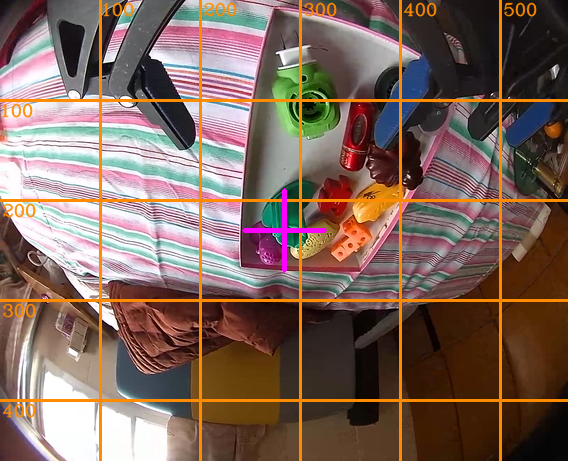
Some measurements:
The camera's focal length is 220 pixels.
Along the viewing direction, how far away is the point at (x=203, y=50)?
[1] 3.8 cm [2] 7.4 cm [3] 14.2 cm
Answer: 3
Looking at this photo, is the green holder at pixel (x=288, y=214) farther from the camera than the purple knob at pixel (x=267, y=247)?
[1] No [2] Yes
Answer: 1
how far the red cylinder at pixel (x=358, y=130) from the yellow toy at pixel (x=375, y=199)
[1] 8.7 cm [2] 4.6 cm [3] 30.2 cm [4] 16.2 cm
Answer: 1
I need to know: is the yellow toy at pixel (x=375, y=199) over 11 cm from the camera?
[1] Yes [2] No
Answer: 1
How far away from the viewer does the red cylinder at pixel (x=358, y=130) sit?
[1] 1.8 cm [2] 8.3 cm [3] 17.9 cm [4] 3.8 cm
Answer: 3
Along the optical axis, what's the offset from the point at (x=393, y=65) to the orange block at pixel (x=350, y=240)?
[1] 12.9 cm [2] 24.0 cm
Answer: 1
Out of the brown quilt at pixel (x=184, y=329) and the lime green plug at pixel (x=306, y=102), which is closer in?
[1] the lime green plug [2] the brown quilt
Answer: 1
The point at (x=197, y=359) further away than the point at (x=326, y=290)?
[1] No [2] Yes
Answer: 2
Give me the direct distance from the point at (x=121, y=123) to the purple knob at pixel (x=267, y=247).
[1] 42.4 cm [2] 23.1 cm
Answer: 2
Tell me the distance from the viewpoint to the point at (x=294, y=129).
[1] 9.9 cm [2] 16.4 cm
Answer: 2
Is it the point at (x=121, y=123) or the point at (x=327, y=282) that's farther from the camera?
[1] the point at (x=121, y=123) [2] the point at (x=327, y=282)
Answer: 2
